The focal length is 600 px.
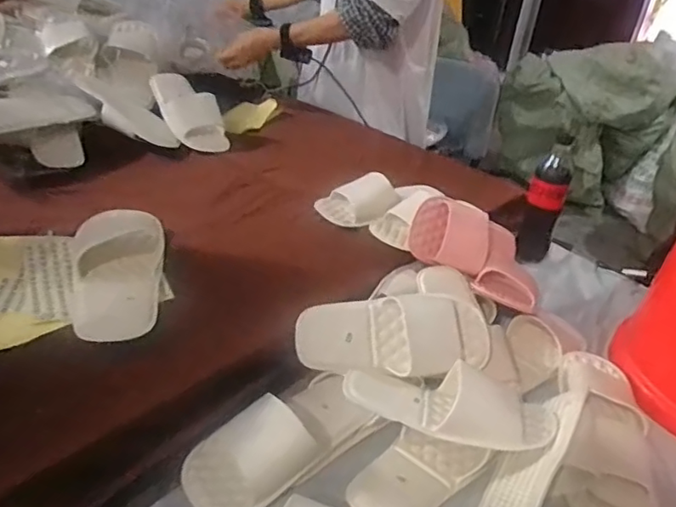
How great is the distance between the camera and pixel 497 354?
2.492ft

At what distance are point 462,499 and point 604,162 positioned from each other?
7.980 feet

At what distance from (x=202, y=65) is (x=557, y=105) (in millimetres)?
1827

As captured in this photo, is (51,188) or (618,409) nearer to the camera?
(618,409)

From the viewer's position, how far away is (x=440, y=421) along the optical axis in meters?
0.642

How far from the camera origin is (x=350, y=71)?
130.3 centimetres

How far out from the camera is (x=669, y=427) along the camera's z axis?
2.524 feet

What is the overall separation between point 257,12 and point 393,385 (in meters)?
1.168

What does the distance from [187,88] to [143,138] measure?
131mm

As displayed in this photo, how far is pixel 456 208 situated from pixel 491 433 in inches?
13.96

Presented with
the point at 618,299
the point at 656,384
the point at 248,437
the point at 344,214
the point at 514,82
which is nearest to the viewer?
the point at 248,437

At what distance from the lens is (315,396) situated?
0.718m

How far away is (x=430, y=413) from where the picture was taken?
25.67 inches

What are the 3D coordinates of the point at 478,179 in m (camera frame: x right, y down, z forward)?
(0.288, -0.153, 1.222)

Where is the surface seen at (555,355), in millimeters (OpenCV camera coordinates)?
(305, 142, 835)

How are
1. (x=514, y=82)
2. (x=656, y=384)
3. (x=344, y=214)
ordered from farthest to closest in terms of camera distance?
(x=514, y=82), (x=344, y=214), (x=656, y=384)

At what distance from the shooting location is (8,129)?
100.8 cm

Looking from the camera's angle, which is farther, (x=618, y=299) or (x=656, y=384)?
(x=618, y=299)

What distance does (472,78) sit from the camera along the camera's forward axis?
1845mm

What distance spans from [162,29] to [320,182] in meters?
0.505

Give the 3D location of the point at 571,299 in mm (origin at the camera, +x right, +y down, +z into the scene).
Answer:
(394, 78, 1004)

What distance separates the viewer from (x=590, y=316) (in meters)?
0.967

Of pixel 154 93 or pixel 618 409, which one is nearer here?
pixel 618 409
